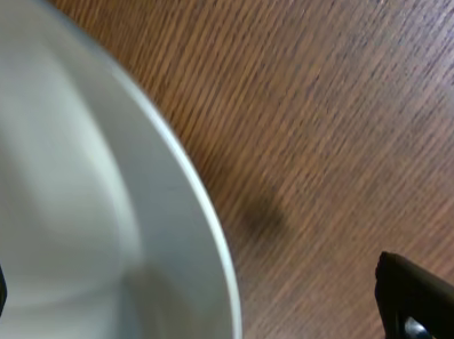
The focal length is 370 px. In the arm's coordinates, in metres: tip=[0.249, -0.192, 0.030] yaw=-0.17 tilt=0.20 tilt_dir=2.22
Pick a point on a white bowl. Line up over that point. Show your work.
White bowl: at (0, 151)
Where the gripper would land: (197, 210)
Gap right in the image ≈ -0.073 m
Gap up in the image ≈ 0.017 m
Image right, in the arm's axes = (cos(yaw), sin(yaw)) = (cos(-0.17), sin(-0.17)) = (0.986, -0.169)
Image up, in the arm's axes = (-sin(yaw), cos(yaw)) = (0.169, 0.986)
Move = gap right * image right + gap up * image up = -0.073 * (0.986, -0.169) + 0.017 * (0.169, 0.986) = (-0.069, 0.029) m
New position = tip + move = (0.249, -0.192) + (-0.069, 0.029) = (0.180, -0.163) m
Distance to move = sqrt((-0.069)^2 + 0.029^2) = 0.075 m
Already lined up (within 0.02 m)? 0.075 >= 0.02, so no
